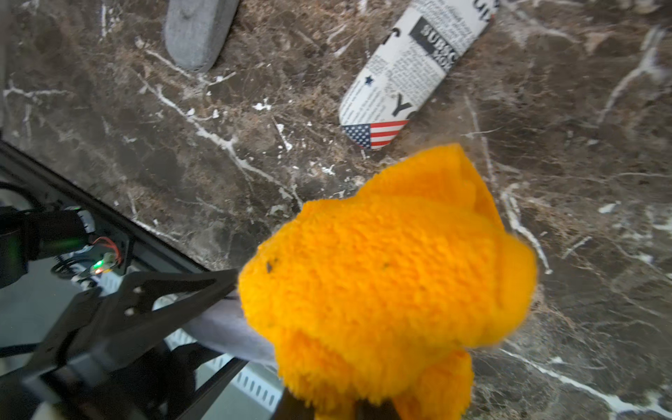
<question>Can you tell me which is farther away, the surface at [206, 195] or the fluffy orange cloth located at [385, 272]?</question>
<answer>The surface at [206, 195]</answer>
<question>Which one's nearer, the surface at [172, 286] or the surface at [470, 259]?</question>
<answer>The surface at [470, 259]</answer>
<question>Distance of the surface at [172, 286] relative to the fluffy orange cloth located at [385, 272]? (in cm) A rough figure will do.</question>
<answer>18 centimetres</answer>
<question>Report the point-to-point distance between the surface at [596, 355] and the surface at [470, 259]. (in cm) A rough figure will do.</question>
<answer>28 centimetres</answer>
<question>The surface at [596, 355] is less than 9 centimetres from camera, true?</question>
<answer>No</answer>
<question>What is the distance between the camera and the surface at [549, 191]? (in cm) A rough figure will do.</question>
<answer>21 centimetres</answer>
